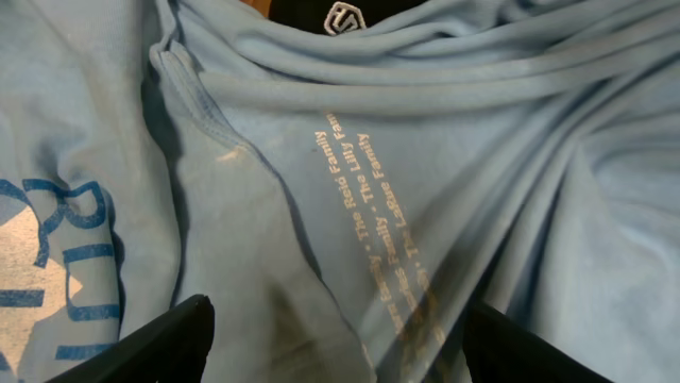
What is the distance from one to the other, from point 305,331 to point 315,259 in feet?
0.101

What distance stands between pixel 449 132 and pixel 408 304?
0.250 ft

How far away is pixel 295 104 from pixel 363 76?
1.34 inches

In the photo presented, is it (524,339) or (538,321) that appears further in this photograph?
(538,321)

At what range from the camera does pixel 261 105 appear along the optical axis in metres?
0.163

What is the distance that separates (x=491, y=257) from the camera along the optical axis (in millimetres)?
143

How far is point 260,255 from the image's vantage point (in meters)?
0.154

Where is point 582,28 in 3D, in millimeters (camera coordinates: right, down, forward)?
(100, -68, 142)

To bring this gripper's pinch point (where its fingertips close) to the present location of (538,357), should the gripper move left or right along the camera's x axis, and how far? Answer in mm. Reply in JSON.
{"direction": "right", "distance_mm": 37}

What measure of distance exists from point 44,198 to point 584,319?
22.9 centimetres

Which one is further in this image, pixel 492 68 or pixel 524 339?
pixel 492 68

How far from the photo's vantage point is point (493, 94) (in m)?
0.151

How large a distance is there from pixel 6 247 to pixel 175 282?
0.079 m

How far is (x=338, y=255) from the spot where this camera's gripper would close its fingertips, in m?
0.055

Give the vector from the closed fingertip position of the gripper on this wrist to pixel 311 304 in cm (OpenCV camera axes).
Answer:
(-1.2, 1.5, 5.3)

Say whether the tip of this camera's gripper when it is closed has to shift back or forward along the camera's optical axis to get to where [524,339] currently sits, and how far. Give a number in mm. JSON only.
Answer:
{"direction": "back", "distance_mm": 25}

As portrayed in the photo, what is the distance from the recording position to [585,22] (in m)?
0.141

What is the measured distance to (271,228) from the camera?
0.155 m

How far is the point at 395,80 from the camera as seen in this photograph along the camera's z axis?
6.19 inches

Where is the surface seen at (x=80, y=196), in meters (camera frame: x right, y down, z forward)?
(-0.114, 0.002, 0.149)

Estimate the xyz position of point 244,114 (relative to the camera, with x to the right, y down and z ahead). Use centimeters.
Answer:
(-4.6, -3.7, 16.3)

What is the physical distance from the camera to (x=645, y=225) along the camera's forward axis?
13.8 centimetres

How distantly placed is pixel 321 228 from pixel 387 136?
0.164 feet

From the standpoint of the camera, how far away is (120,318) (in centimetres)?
14.4
